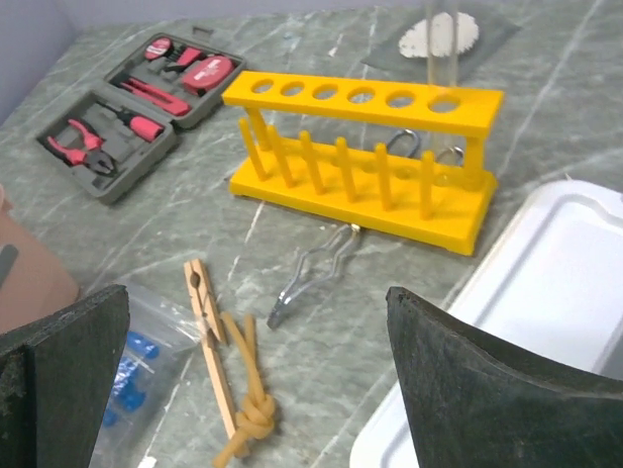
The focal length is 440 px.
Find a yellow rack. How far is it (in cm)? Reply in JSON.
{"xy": [402, 204], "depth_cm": 36.1}
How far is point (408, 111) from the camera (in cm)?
31.4
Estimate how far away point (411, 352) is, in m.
0.121
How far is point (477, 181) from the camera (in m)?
0.342
